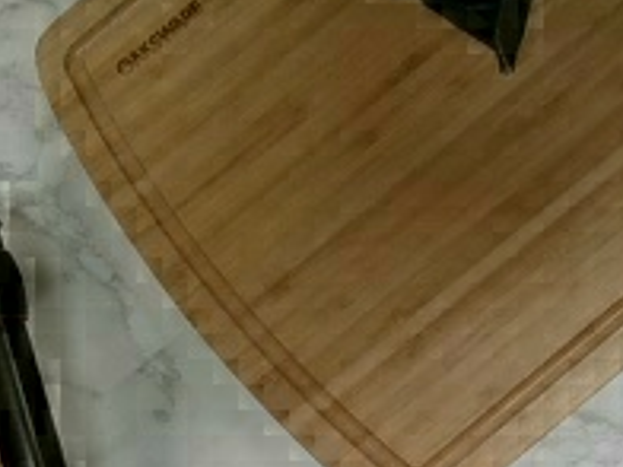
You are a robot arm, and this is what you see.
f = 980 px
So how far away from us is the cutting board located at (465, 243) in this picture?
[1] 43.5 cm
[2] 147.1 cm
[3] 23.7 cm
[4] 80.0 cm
[1]
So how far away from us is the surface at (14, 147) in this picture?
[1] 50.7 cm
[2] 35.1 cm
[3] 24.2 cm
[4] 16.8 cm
[1]
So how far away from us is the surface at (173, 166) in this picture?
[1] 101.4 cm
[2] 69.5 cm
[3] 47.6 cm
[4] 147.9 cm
[3]
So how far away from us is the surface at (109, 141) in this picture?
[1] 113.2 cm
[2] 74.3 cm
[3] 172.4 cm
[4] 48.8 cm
[4]
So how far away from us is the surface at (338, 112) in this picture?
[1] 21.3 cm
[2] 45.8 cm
[2]
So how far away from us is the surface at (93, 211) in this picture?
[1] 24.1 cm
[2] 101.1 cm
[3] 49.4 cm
[3]
